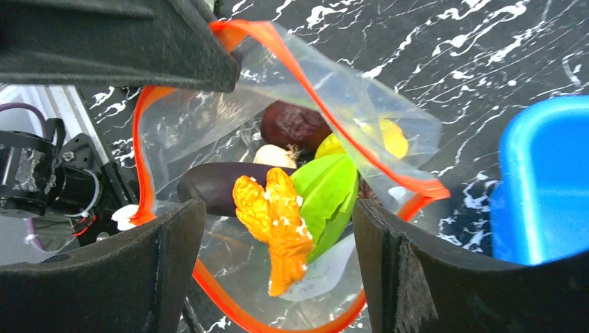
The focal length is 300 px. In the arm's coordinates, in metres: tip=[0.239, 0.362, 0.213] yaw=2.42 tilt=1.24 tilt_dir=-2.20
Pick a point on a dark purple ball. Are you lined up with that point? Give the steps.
Dark purple ball: pixel (292, 125)
Going straight down, the gripper lands at: (305, 226)
Error right in the picture ≈ -0.023 m
Error up in the picture ≈ 0.116 m
Picture right, in the arm's axes = (cos(yaw), sin(yaw)) = (cos(2.42), sin(2.42)) = (-0.751, 0.661)
Picture up, in the arm's axes = (-sin(yaw), cos(yaw)) = (-0.661, -0.751)
Move = error right × picture right + error up × picture up = -0.023 × (-0.751, 0.661) + 0.116 × (-0.661, -0.751) = (-0.059, -0.102) m
New position = tip + move = (0.239, 0.362) + (-0.059, -0.102) = (0.180, 0.260) m
Distance to move = √((-0.059)² + (-0.102)²) = 0.118 m
Lined up (within 0.02 m)? 0.118 ≥ 0.02, so no
